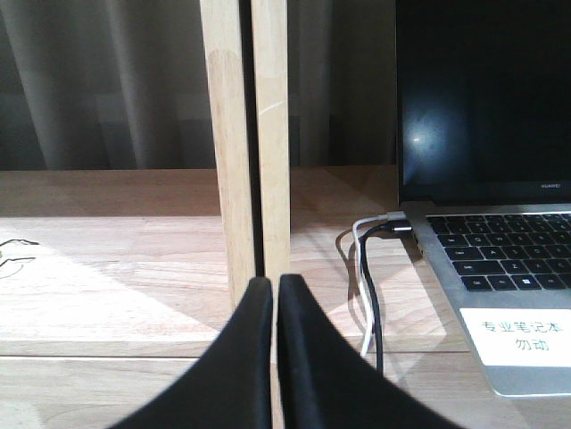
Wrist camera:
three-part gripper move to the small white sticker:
right by 0.16 metres; down by 0.13 metres; forward by 0.14 metres
